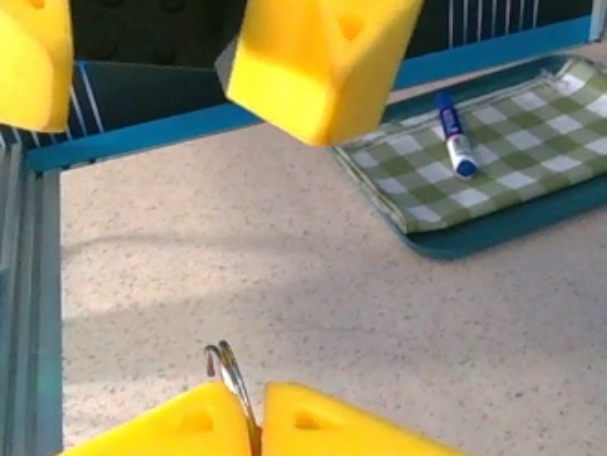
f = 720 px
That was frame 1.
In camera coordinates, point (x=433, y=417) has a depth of 480 mm.
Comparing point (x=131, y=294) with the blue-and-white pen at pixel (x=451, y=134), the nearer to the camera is point (x=131, y=294).
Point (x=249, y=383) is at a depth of 512 mm.
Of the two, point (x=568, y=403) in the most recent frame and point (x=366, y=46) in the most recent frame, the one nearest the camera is point (x=366, y=46) in the most recent frame.
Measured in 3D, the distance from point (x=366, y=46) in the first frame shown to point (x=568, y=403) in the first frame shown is 417 mm.
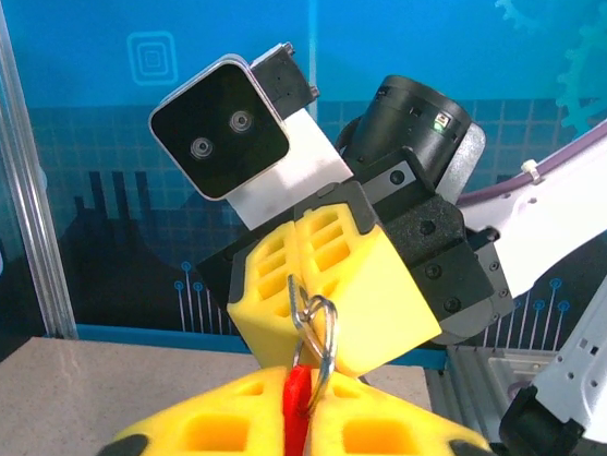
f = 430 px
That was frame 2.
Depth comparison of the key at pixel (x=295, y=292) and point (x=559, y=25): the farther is point (x=559, y=25).
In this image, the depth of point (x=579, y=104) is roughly 586 mm.
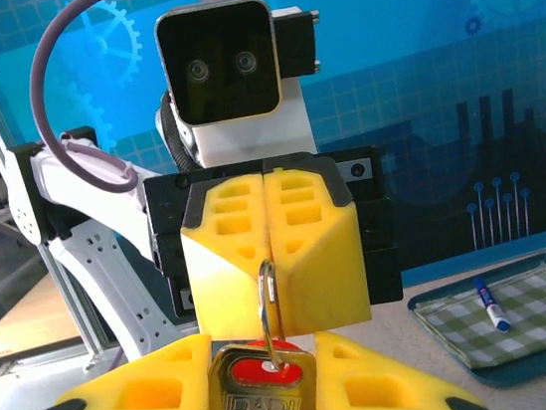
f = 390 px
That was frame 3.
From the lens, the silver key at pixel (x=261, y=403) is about 81 mm away.
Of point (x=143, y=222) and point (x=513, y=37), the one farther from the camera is point (x=513, y=37).
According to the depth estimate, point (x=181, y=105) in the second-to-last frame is 150 mm from the camera.
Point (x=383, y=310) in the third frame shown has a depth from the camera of 691 mm.
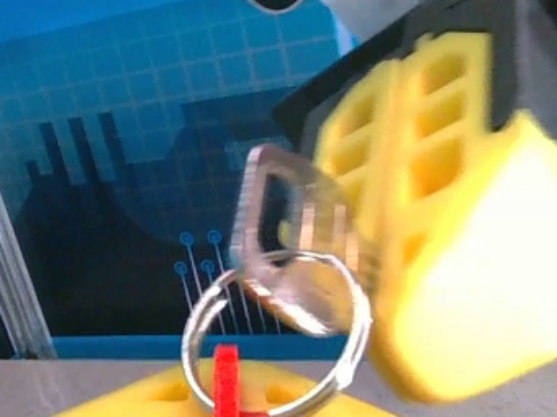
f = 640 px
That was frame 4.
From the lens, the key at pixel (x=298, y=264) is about 81 mm away.
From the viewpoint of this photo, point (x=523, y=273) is 88 mm away.
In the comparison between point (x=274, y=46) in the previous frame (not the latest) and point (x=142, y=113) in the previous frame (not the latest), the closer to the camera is point (x=274, y=46) in the previous frame (not the latest).
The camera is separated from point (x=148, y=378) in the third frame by 70 mm.
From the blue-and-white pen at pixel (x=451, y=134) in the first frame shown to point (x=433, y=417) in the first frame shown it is 292 mm.
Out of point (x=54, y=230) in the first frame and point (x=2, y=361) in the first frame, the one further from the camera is point (x=54, y=230) in the first frame.
